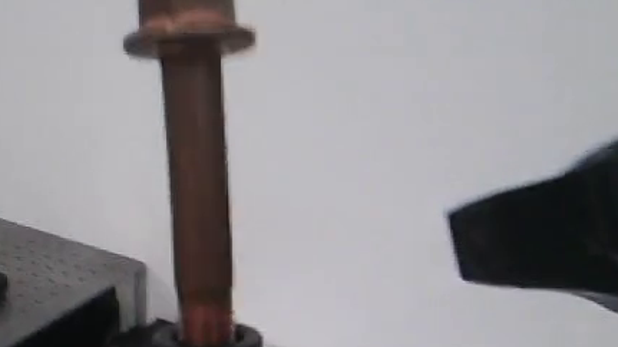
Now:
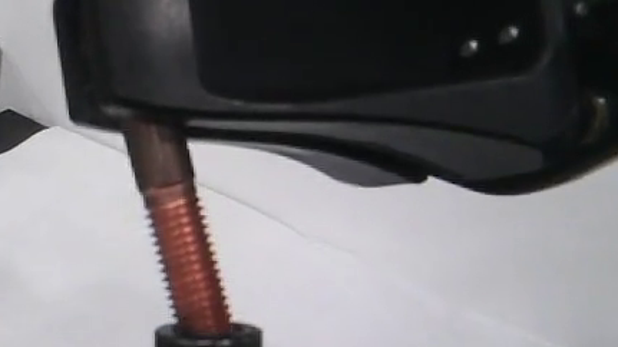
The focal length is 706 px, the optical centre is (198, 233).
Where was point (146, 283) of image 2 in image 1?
out of view
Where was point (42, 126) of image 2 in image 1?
hidden
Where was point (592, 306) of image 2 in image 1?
out of view
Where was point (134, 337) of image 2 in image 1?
out of view
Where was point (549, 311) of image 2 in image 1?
out of view
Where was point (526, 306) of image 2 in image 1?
out of view
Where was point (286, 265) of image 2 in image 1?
out of view
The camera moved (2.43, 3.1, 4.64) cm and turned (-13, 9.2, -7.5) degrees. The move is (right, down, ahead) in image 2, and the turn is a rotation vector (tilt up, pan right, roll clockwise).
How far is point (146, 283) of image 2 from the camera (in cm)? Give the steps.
Match in image 1: out of view, so can't triangulate
Depth: about 59.9 cm
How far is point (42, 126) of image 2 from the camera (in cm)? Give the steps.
Match in image 1: hidden, so can't triangulate
Depth: about 78.3 cm
